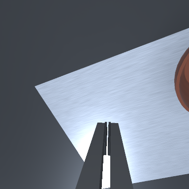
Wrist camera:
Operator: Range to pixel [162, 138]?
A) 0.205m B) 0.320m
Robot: A)
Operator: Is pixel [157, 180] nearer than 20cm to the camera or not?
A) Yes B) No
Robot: B)
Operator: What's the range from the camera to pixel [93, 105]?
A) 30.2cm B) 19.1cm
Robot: B)
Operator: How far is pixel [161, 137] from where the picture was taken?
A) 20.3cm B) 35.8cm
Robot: A)
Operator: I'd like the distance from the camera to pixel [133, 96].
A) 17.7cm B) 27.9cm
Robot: A)
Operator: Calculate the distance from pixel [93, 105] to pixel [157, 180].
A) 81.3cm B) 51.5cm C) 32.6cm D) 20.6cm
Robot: D)
